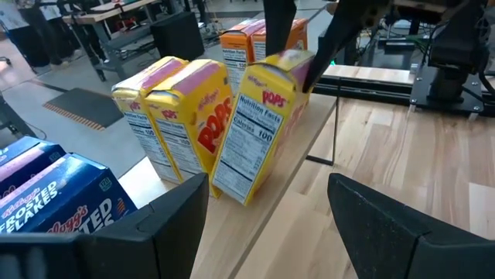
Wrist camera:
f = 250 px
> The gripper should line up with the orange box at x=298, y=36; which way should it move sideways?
Right.
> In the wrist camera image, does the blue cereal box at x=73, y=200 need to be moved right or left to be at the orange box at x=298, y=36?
Right.
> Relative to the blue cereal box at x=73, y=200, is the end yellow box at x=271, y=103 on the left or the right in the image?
Right.
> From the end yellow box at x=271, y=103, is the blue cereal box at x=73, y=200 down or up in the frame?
Down.
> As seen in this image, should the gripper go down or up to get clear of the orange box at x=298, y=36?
Down.
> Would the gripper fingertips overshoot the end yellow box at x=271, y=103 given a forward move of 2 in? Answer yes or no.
No.
